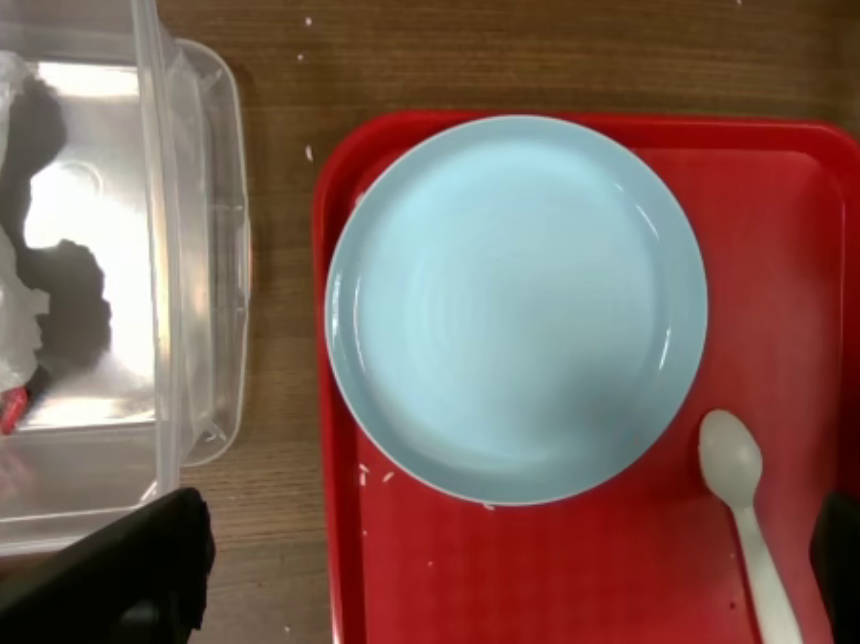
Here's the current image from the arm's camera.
Along the approach axis only, how far from the fingertips to the round pale blue plate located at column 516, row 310?
20.8 cm
